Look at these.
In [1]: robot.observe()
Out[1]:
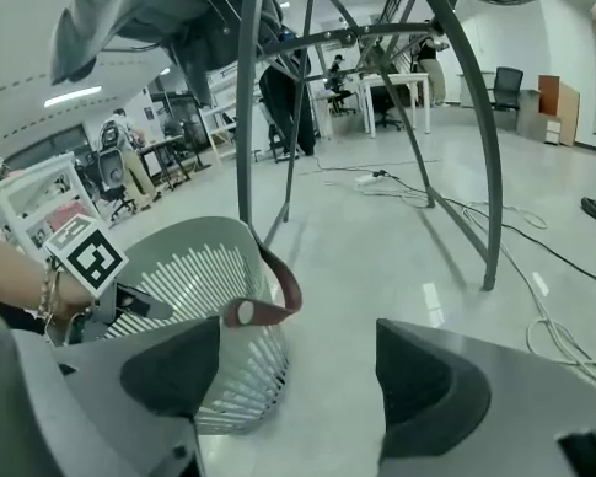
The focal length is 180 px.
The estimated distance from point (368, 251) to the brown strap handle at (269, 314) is 18.9 inches.
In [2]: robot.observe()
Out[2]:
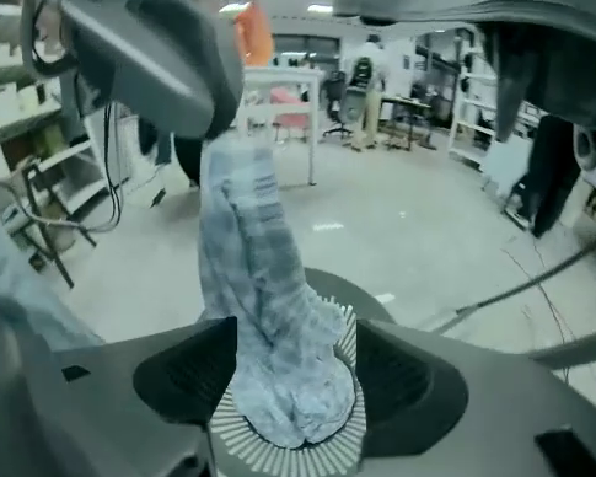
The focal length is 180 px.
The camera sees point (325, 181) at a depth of 57.8 inches.
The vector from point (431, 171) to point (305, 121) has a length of 76.8 inches.
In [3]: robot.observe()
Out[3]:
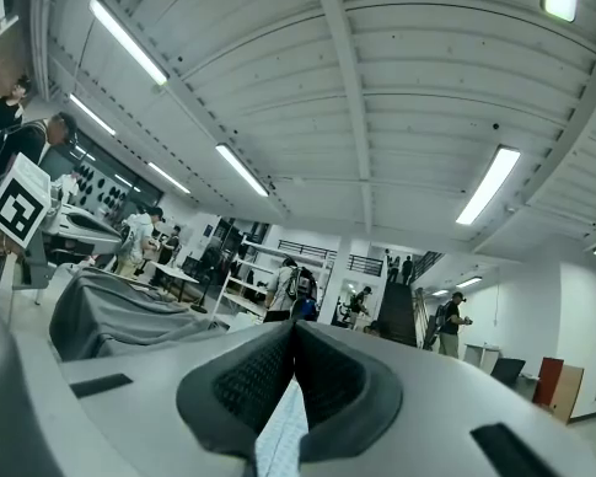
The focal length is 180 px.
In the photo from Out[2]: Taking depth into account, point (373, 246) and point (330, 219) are 11.7 inches apart.
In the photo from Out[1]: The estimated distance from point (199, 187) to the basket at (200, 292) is 82.2 inches.
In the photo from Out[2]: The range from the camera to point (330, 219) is 40.6 inches.
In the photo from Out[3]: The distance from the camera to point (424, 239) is 123.9 inches.
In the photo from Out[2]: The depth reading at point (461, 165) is 88.9 inches.
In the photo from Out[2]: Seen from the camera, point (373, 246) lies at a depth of 33.6 inches.
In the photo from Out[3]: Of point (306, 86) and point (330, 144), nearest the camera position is point (306, 86).
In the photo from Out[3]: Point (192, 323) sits 25.1 inches from the camera.
